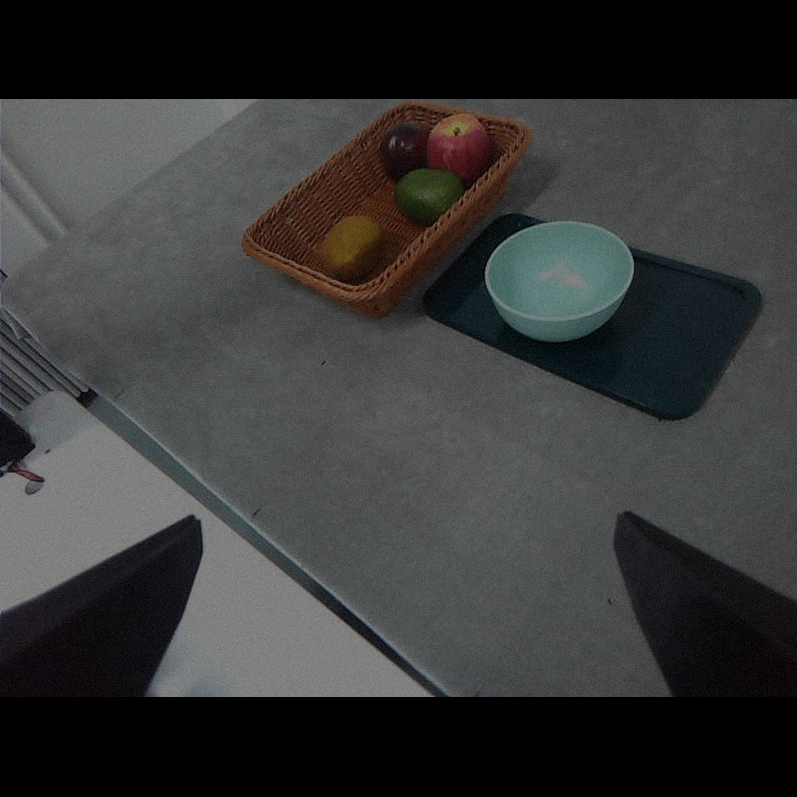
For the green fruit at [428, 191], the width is 6.2 cm.
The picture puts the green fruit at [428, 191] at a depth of 56.8 cm.
